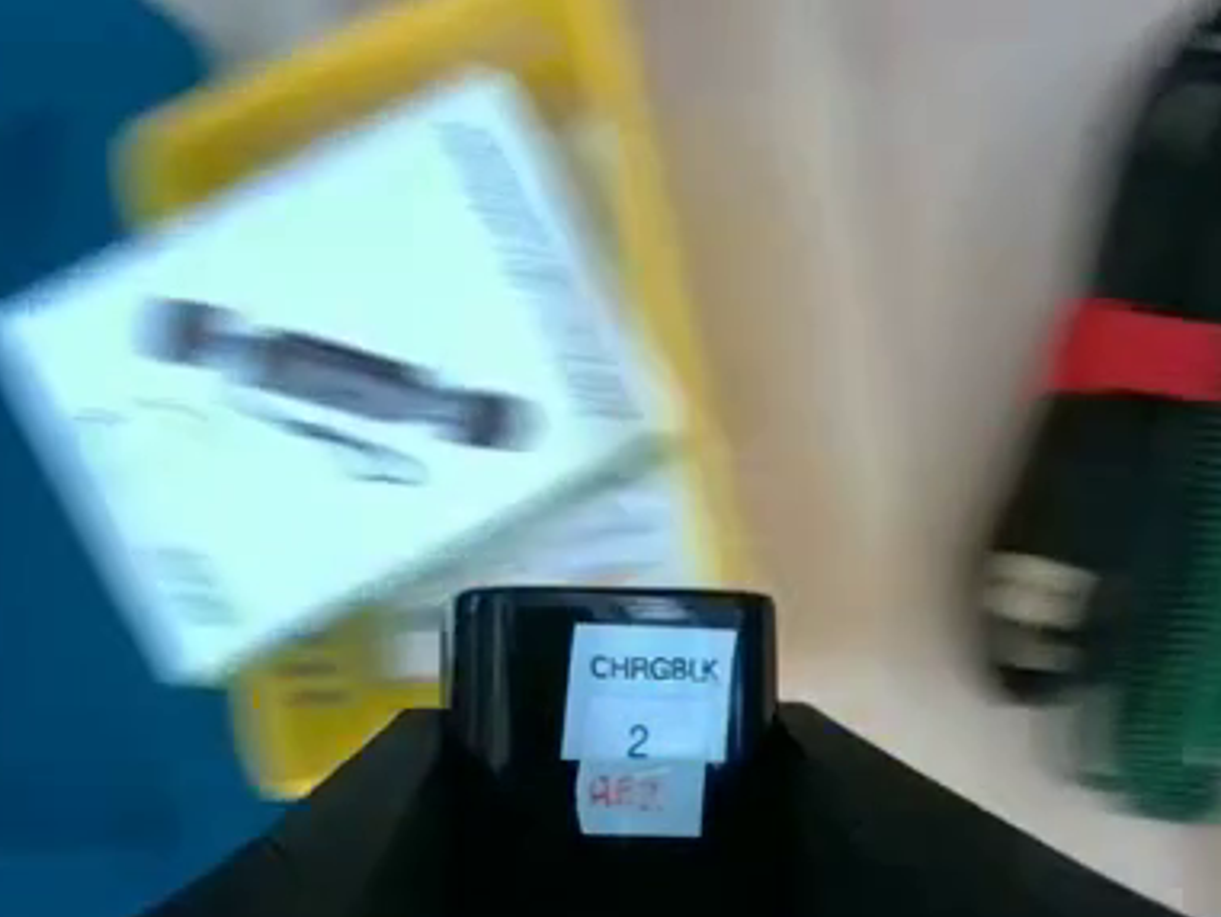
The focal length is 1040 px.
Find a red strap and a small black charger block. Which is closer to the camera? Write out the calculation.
Red strap: at (1145, 354), depth: about 18.3 cm
Small black charger block: at (613, 684), depth: about 9.2 cm
Comparison: 9.2 < 18.3
Closer to the camera: small black charger block
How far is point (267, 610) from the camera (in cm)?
20.7
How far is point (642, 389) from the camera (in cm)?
20.8
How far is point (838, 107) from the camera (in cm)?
21.9
